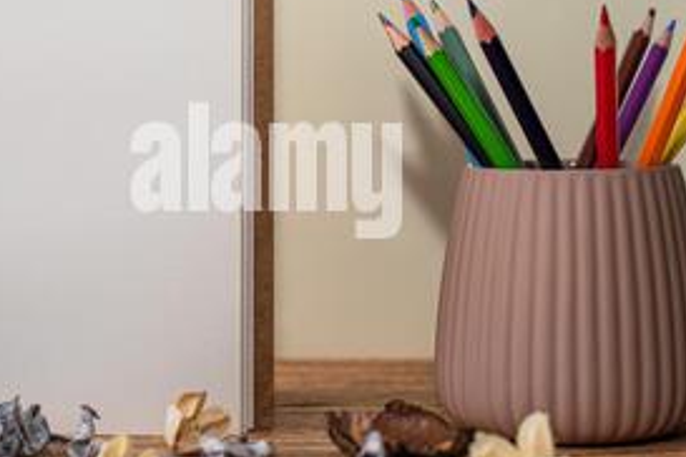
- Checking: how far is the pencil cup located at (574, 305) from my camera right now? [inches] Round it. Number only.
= 33
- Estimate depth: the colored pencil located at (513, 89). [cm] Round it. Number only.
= 87
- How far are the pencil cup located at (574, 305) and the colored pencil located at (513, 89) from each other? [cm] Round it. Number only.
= 8
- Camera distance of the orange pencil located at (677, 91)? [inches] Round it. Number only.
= 34
